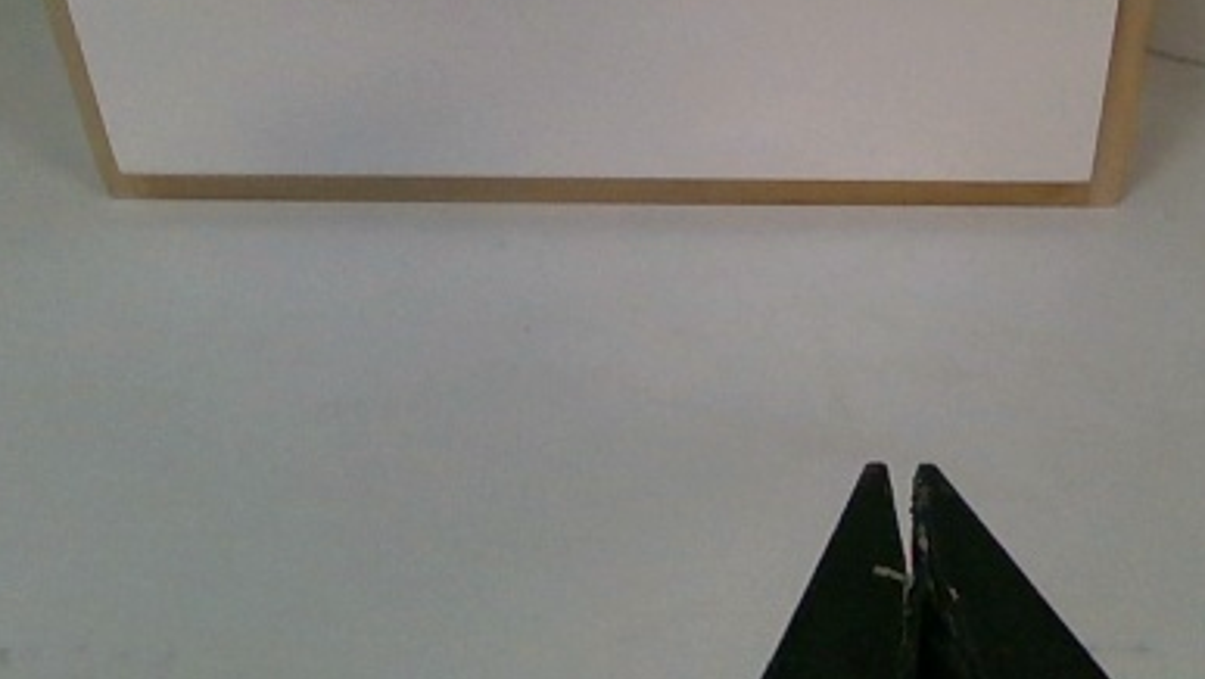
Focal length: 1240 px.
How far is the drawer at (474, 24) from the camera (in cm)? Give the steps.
True size: about 32.2 cm
Edge pixels: (71, 21), (1108, 30)
Size in the image = sqrt((1108 - 71)^2 + (30 - 21)^2) = 1037 px
Depth = focal length * true size / size in the image = 1240 * 32.2 / 1037 = 38.5 cm
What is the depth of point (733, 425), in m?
0.332
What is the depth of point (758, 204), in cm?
42.3
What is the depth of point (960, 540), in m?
0.088
